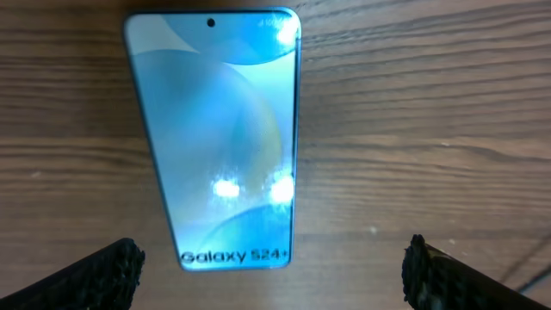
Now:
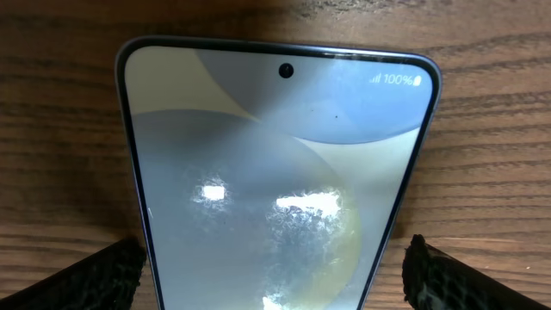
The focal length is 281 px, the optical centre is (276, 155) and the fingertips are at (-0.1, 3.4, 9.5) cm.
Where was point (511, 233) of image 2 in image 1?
[392, 131]
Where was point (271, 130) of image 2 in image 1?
[209, 59]
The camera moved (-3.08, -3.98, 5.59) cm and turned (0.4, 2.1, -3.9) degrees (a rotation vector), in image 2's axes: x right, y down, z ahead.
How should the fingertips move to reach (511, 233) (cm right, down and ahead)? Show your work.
Match in image 1: (392, 131)
Lens distortion: small
Without the rotation = (392, 131) rotated by (-0.4, -2.1, 3.9) degrees = (381, 141)
Disparity in x = 381 - 511 = -130 px
Pixels from centre = 381 - 276 = 105 px
Depth = (focal length × move right - pixels from centre × move ahead) / disparity = (281 × (-3.08) - 105 × 5.59) / (-130) = (-865.48 - 586.95) / (-130) = -1452.43 / (-130) = 11.2 cm
Right of the camera ≈ 9.5 cm
Down from the camera ≈ 3.2 cm
Offset = (right, down, depth) - fingertips = (9.5, 3.2, 11.2) - (-0.1, 3.4, 9.5) = (9.6, -0.2, 1.7) cm
Would the fingertips close on that exact spot? no
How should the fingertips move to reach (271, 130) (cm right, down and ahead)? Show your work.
Match in image 1: (209, 59)
Lens distortion: small
Without the rotation = (209, 59) rotated by (-0.4, -2.1, 3.9) degrees = (205, 56)
Disparity in y = 56 - 130 = -74 px
Pixels from centre = 56 - 155 = -99 px
Depth = (focal length × move down - pixels from centre × move ahead) / disparity = (281 × (-3.98) - (-99) × 5.59) / (-74) = (-1118.38 - (-553.41)) / (-74) = -564.97 / (-74) = 7.6 cm
Right of the camera = (x - centre x) × depth / focal length = (271 - 276) × 7.6 / 281 = -0.1 cm
Down from the camera = (y - centre y) × depth / focal length = (130 - 155) × 7.6 / 281 = -0.7 cm
Offset = (right, down, depth) - fingertips = (-0.1, -0.7, 7.6) - (-0.1, 3.4, 9.5) = (0.0, -4.1, -1.9) cm
Would the fingertips close on that exact spot? no
